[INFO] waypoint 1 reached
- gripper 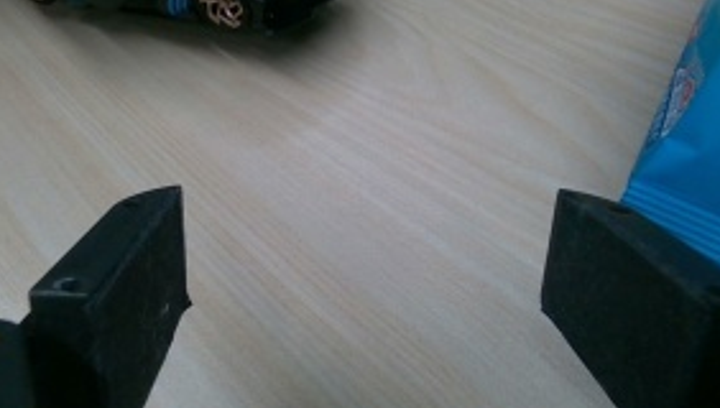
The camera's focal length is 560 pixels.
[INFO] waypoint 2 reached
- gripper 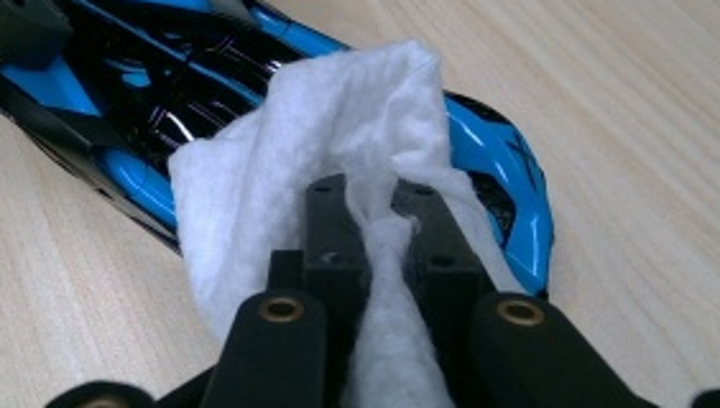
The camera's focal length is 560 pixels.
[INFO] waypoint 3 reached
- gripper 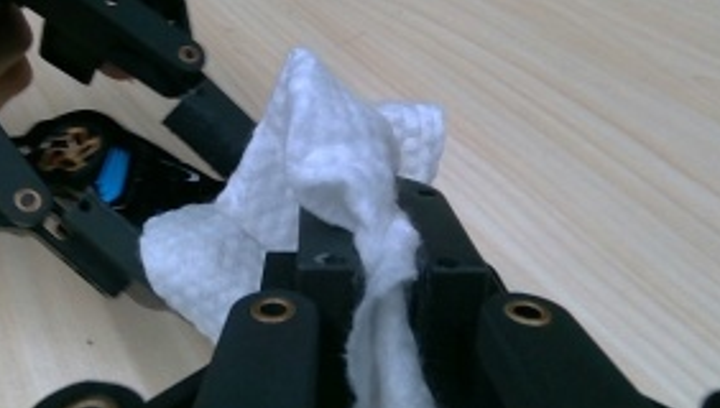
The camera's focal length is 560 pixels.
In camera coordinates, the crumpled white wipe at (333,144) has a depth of 88 mm.
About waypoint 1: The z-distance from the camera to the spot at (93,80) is 201 mm.
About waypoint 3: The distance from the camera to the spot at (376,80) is 253 mm.
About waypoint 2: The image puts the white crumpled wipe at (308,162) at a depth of 92 mm.
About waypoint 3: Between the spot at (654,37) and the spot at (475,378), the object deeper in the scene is the spot at (654,37).
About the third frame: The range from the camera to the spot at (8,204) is 111 mm.
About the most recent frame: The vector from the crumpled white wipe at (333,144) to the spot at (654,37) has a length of 237 mm.
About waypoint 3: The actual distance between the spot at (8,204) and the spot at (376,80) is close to 173 mm.
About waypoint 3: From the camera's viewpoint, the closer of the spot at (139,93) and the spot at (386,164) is the spot at (386,164).
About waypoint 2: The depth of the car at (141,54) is 132 mm.
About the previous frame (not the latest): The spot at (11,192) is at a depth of 144 mm.
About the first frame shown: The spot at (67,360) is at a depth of 64 mm.
